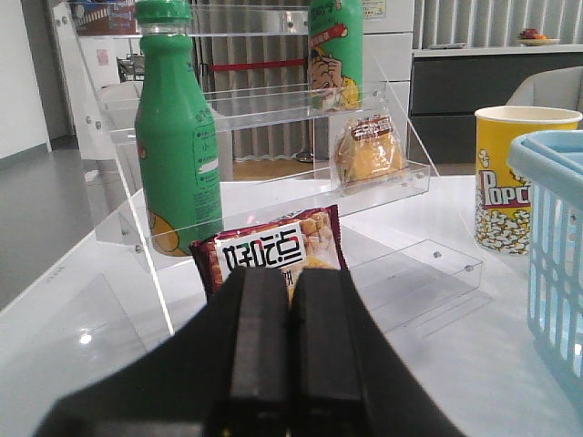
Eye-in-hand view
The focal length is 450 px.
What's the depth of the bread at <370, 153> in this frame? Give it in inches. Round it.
20 inches.
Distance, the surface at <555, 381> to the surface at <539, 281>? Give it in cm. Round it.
8 centimeters.
